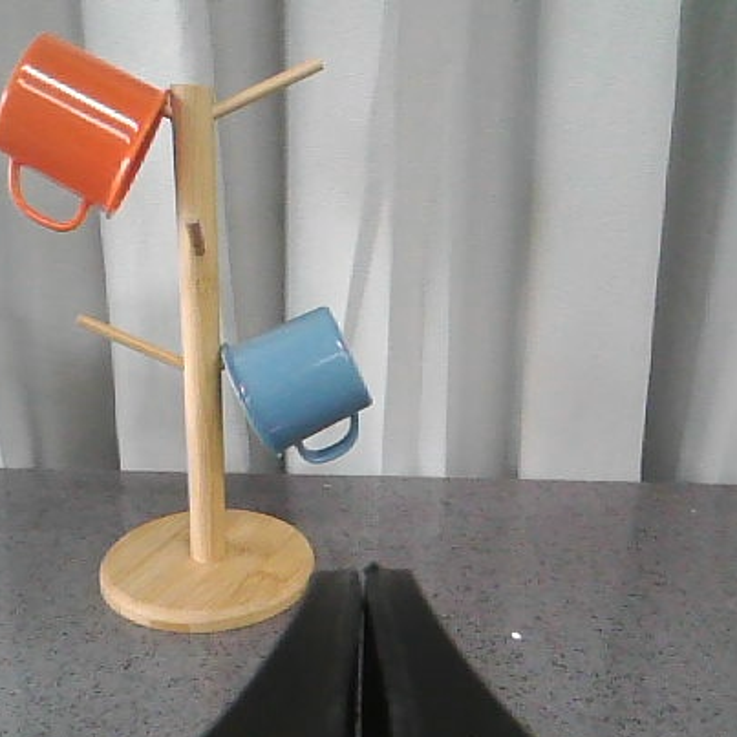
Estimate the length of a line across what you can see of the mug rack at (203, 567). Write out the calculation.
Physical size ≈ 29.2 cm
Opposite edges: (192, 631), (202, 87)
Apparent size = √((202 - 192)² + (631 - 87)²) = 544 px
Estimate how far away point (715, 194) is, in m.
0.639
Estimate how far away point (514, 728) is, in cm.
7.8
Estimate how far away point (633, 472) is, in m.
0.709
